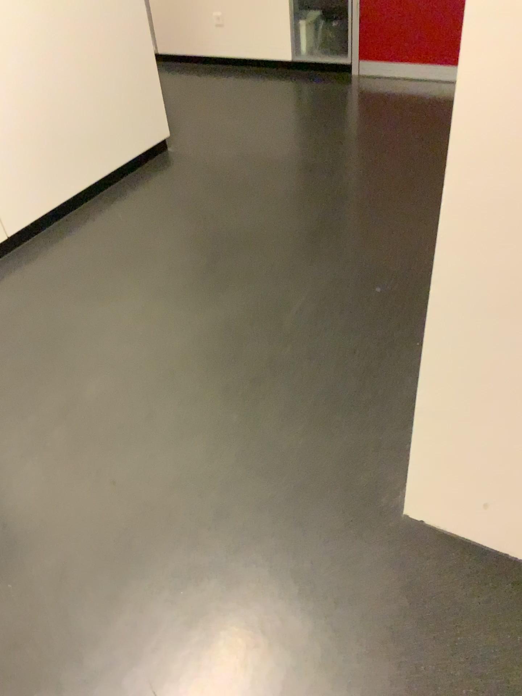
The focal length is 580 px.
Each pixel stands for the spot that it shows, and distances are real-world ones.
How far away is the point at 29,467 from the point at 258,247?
1332 mm

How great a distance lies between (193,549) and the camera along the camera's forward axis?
146 centimetres

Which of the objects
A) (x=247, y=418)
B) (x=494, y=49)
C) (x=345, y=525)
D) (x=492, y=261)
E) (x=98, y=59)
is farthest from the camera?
(x=98, y=59)

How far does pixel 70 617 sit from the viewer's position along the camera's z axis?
1353 millimetres

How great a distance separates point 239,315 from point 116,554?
1.01 metres

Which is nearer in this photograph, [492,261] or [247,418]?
[492,261]

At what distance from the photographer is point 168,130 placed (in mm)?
3697

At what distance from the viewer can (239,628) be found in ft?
4.26

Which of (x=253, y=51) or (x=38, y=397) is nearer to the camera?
(x=38, y=397)

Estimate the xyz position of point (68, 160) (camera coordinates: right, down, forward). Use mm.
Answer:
(-933, -877, 2820)

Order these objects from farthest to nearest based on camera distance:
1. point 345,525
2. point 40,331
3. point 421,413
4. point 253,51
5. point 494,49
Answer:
point 253,51, point 40,331, point 345,525, point 421,413, point 494,49

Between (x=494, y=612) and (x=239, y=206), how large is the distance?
6.94ft

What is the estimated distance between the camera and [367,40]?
403 centimetres

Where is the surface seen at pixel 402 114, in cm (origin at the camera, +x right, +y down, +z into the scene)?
(89, -142, 363)

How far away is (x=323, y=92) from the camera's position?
408 cm

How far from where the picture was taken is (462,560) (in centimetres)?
137

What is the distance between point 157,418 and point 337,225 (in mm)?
1309

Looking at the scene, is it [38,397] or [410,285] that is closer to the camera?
[38,397]

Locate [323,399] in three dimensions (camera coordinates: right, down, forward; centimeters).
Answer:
(20, 18, 181)

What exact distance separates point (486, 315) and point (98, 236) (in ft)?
7.06

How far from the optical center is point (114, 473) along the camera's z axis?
166cm

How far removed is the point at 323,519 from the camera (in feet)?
4.88

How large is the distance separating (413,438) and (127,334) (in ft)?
4.03
